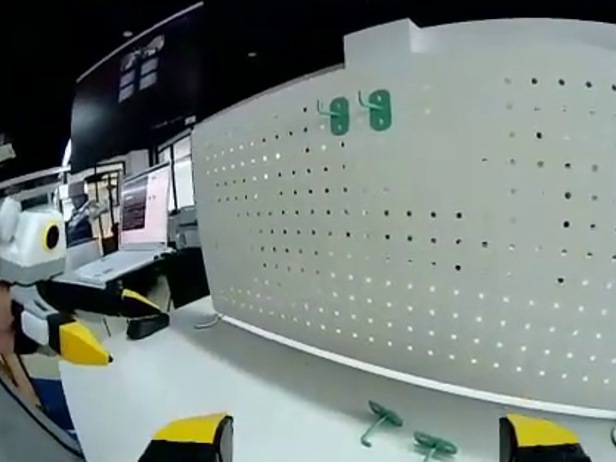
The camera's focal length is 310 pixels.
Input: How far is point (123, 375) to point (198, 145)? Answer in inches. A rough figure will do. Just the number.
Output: 16
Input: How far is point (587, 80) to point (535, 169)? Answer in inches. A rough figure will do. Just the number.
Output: 4
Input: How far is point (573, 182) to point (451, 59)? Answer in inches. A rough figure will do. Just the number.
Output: 6
